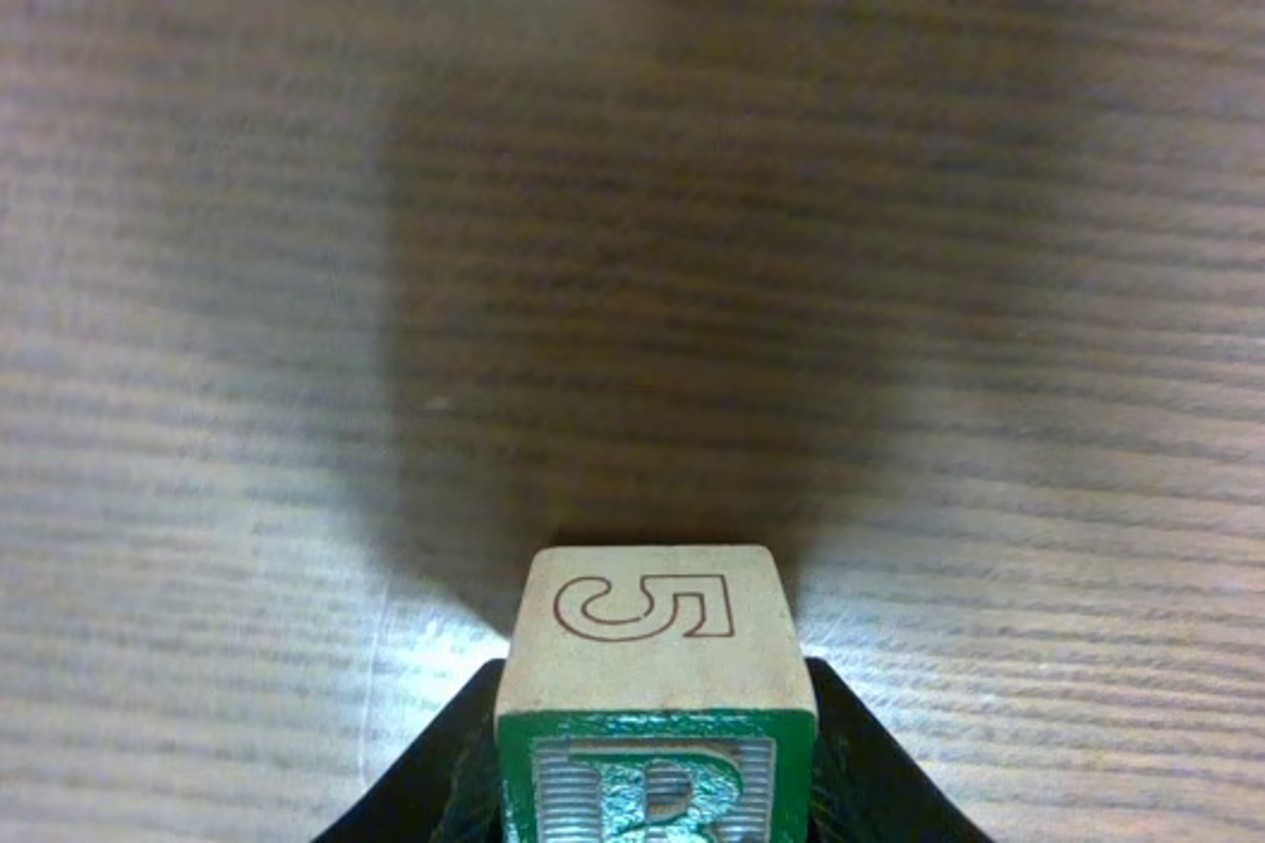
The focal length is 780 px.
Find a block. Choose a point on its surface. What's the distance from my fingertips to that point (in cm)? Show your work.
Where the fingertips would meet: pixel (632, 707), depth ≈ 9.5 cm
Block: pixel (652, 695), depth ≈ 7.3 cm
Ahead = object depth − fingertip depth = 7.3 − 9.5 = -2.2 cm
Right of the fingertips ≈ 0.2 cm
Down from the fingertips ≈ -0.9 cm
Total distance = √(ahead² + right² + down²) = √((-2.2)² + 0.2² + (-0.9)²) = 2.4 cm
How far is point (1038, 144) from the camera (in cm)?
8.6
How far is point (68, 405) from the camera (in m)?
0.09
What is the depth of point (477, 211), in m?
0.09
